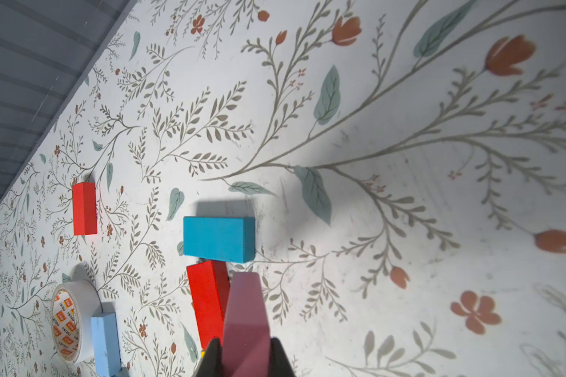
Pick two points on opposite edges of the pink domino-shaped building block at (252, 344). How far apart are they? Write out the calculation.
Actual size ≈ 1.5 cm
Opposite edges: (222, 343), (270, 345)
Apparent size = √((270 − 222)² + (345 − 343)²) = 48 px
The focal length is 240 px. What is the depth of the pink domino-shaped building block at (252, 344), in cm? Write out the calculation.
Distance from the camera = focal length × actual size / apparent size = 240 × 1.5 / 48 = 7.5 cm
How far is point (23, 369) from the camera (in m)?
0.468
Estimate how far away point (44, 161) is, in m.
0.398
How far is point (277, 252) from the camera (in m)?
0.167
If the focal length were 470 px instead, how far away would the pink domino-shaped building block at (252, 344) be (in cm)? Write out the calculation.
Distance from the camera = focal length × actual size / apparent size = 470 × 1.5 / 48 = 14.7 cm
